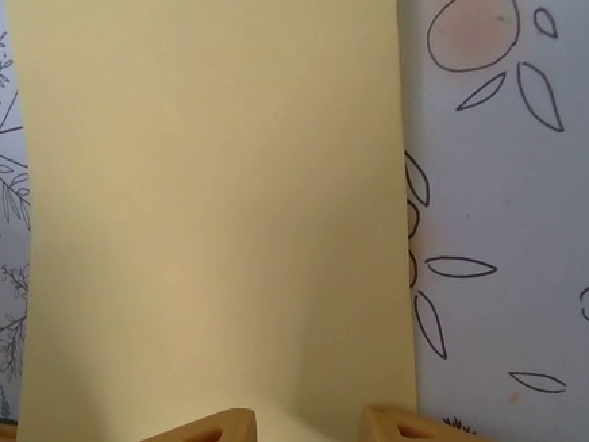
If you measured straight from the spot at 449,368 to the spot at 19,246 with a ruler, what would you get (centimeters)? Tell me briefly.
From the spot at 449,368 to the spot at 19,246 it is 11.6 centimeters.
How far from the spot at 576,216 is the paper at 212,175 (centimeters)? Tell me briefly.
A string stretched from the paper at 212,175 to the spot at 576,216 would measure 6.2 centimeters.
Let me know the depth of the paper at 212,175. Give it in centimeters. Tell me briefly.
The distance from the camera to the paper at 212,175 is 10.2 centimeters.
